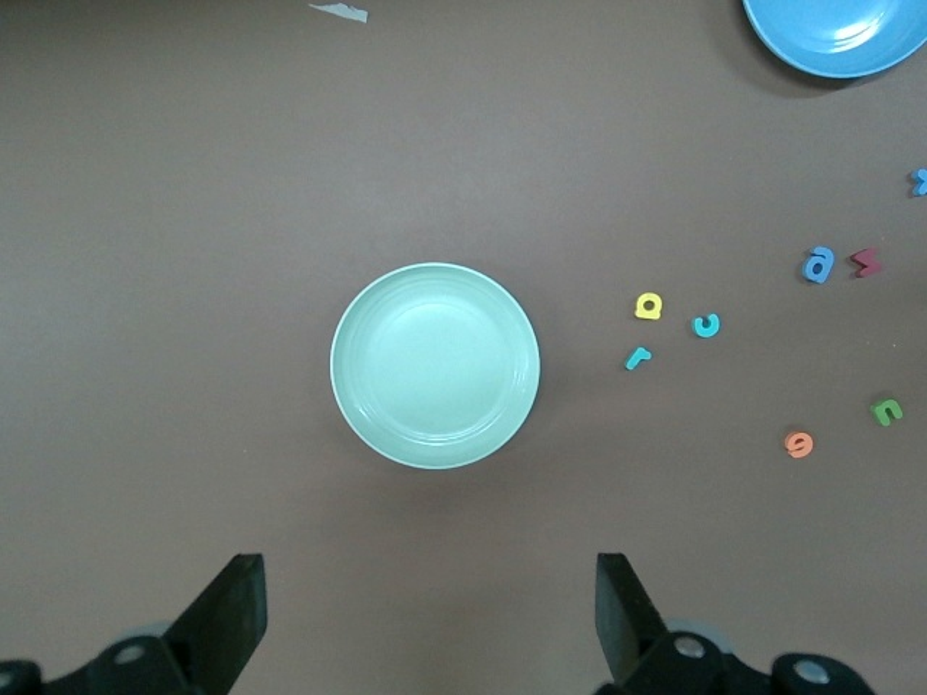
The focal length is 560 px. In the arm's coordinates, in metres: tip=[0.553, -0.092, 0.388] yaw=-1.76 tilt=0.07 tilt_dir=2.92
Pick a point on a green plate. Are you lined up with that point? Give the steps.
Green plate: at (435, 365)
Going straight down, the gripper lands at: (458, 354)
Offset right in the picture ≈ -0.023 m
Offset up in the picture ≈ -0.011 m
Picture right, in the arm's axes = (cos(yaw), sin(yaw)) = (cos(-1.76), sin(-1.76)) = (-0.188, -0.982)
Picture up, in the arm's axes = (-sin(yaw), cos(yaw)) = (0.982, -0.188)
Move = offset right × picture right + offset up × picture up = -0.023 × (-0.188, -0.982) + (-0.011) × (0.982, -0.188) = (-0.006, 0.025) m
New position = tip + move = (0.553, -0.092) + (-0.006, 0.025) = (0.547, -0.067) m
Distance to move = √((-0.006)² + 0.025²) = 0.026 m
Lined up (within 0.02 m)? 0.026 ≥ 0.02, so no
